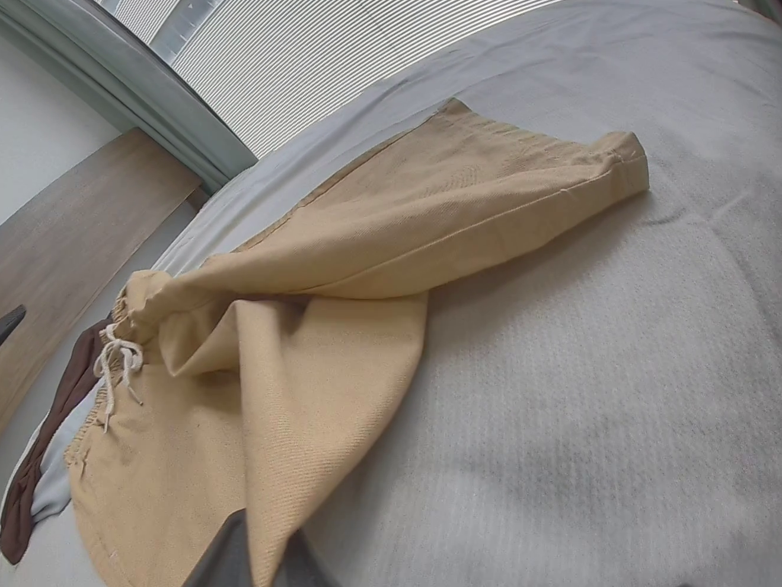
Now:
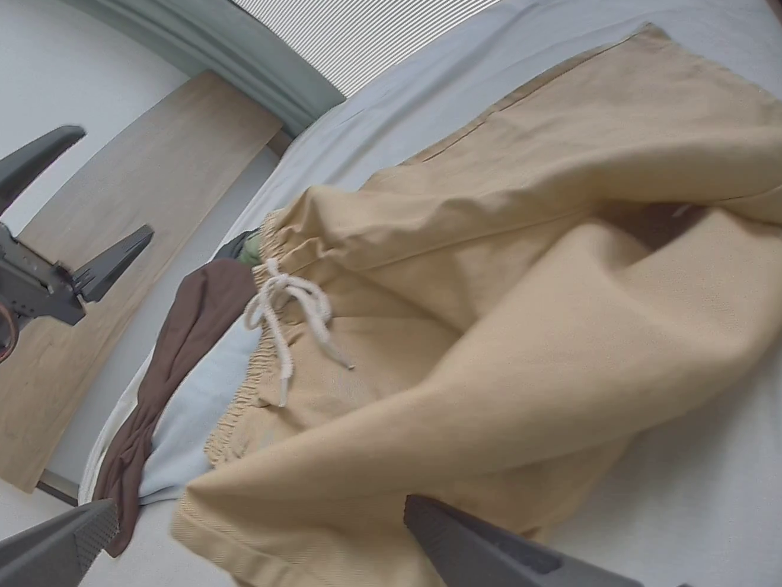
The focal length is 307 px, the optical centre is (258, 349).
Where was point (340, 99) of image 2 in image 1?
[251, 163]
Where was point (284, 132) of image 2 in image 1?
[201, 189]
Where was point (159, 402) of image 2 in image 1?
[48, 437]
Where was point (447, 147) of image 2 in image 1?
[264, 236]
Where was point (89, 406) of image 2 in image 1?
[6, 443]
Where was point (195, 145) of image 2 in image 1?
[116, 200]
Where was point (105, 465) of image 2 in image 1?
[9, 489]
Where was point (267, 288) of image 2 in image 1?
[108, 348]
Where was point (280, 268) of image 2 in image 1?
[114, 333]
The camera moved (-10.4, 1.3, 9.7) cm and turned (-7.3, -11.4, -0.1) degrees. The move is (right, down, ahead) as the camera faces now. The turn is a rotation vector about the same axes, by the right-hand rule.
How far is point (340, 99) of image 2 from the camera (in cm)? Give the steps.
Same point in image 1: (251, 163)
Lens distortion: too large to triangulate
Depth ≈ 87.5 cm
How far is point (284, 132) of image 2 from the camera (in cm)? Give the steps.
Same point in image 1: (201, 189)
Lens distortion: too large to triangulate
Depth ≈ 107.1 cm
